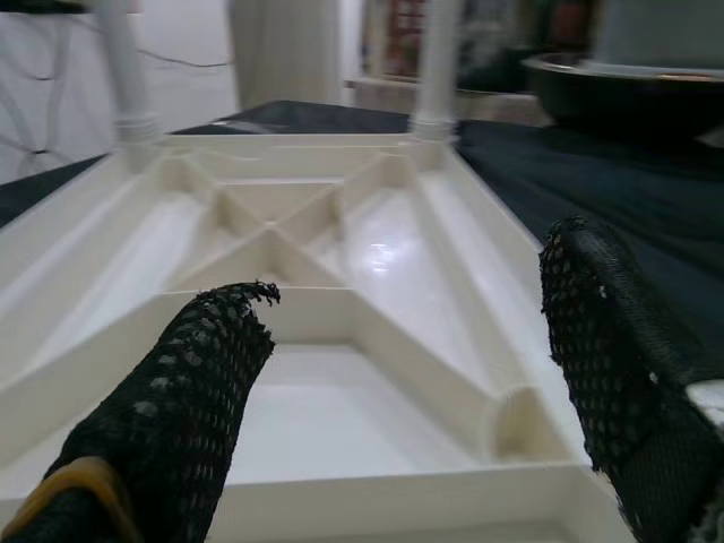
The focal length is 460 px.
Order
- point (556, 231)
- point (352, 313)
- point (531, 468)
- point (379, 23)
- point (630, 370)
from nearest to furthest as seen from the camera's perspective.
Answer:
point (630, 370), point (556, 231), point (531, 468), point (352, 313), point (379, 23)

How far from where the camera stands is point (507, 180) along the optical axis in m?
0.427

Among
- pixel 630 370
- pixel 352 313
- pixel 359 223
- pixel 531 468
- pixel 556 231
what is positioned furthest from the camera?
pixel 359 223

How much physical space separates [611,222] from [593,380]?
1.066 ft

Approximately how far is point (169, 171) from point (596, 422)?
429mm

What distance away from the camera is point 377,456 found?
6.60 inches

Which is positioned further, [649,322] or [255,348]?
[255,348]

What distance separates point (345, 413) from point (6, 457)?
125 mm

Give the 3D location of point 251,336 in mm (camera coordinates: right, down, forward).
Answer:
(-22, 15, 92)

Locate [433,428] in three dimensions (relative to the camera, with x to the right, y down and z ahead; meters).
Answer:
(0.028, 0.065, 0.179)

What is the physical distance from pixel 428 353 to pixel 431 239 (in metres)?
0.139

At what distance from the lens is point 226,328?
0.083 m

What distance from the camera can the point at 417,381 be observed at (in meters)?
0.191

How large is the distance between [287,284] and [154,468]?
0.213m

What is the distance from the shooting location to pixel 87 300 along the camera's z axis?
10.02 inches

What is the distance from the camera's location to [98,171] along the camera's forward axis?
1.278ft

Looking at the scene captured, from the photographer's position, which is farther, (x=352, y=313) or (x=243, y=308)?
(x=352, y=313)

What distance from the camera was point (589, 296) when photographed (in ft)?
0.239

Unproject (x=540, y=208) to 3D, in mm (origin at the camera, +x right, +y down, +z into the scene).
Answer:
(143, -43, 367)

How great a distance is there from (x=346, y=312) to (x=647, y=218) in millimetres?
279

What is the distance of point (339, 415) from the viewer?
0.183 meters

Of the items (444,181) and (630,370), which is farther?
(444,181)

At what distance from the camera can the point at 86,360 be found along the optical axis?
0.625 ft
